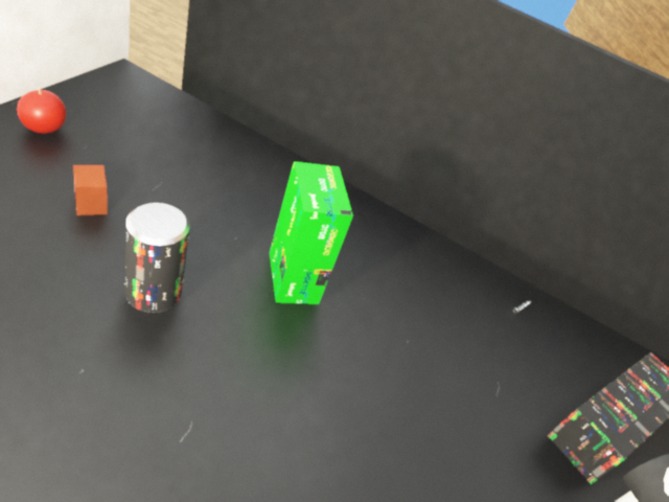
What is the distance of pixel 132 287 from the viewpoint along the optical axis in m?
0.637

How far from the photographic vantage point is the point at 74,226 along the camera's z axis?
726mm

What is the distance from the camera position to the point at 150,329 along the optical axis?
64.7 centimetres

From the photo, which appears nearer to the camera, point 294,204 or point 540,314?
point 294,204

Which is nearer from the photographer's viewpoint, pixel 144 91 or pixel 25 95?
pixel 25 95

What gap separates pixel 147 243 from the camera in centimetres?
58.2

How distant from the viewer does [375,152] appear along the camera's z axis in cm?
114.5

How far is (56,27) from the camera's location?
0.879 metres

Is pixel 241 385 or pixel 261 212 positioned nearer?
pixel 241 385

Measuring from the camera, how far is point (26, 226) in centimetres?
70.5

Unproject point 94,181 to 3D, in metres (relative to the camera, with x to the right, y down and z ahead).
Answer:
(-0.312, -0.090, 0.723)

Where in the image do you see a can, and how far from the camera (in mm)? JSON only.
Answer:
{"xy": [155, 256], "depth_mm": 595}

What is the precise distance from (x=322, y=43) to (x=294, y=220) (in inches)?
21.65

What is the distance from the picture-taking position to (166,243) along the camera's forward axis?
58.7 centimetres

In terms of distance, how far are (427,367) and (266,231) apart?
300 millimetres

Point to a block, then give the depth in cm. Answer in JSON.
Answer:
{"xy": [90, 189], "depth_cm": 71.9}

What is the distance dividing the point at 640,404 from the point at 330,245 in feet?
1.395

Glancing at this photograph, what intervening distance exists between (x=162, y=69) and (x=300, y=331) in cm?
227.3

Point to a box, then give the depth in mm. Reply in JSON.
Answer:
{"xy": [308, 232], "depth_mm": 644}

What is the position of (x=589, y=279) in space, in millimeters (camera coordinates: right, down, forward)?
(491, 55, 1074)
